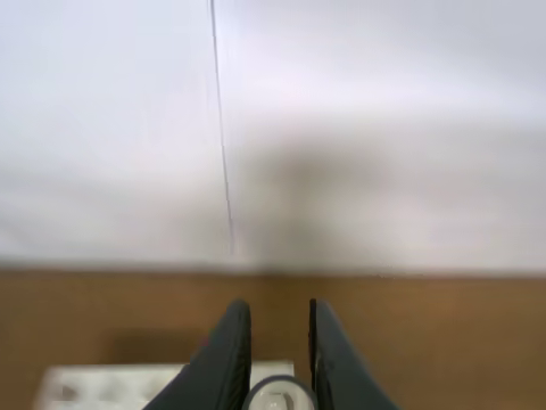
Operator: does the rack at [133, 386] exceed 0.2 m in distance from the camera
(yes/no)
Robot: yes
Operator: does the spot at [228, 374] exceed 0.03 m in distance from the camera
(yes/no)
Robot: yes
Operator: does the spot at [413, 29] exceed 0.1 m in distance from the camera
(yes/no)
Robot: yes
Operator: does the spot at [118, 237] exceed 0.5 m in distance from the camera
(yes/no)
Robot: no
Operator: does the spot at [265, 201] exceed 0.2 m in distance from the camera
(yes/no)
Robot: yes
